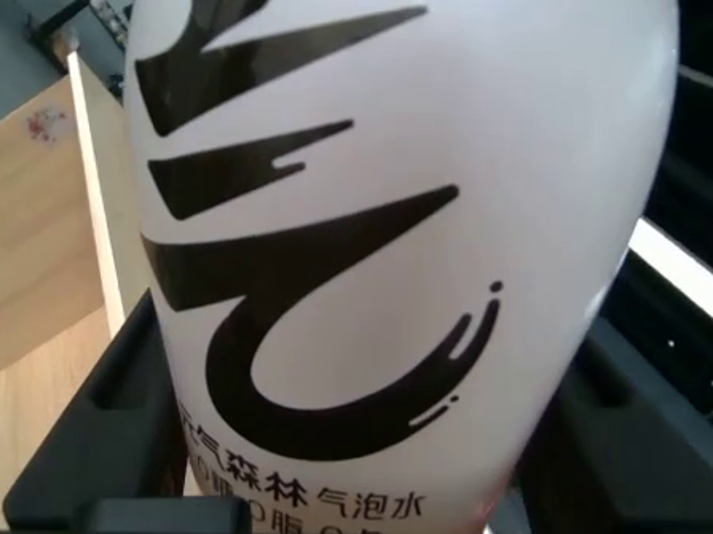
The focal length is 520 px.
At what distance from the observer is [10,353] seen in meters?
1.17

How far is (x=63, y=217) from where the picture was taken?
3.400 feet

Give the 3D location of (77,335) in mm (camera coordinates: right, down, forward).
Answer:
(-692, 170, 1226)

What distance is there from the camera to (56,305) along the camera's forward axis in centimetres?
115.2

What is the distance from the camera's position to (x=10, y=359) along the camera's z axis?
117.7 cm

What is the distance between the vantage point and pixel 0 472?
1106 mm

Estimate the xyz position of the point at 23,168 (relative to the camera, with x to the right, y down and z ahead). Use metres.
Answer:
(-0.643, -0.191, 0.945)

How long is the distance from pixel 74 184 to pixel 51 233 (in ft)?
0.43

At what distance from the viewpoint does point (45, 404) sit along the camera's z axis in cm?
118.3

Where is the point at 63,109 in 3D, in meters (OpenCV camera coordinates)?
(-0.545, -0.294, 0.918)

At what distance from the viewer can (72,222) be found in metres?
1.05

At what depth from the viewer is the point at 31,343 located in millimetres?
1181

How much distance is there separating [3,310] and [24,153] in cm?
39.0

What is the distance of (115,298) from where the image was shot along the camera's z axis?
487 mm
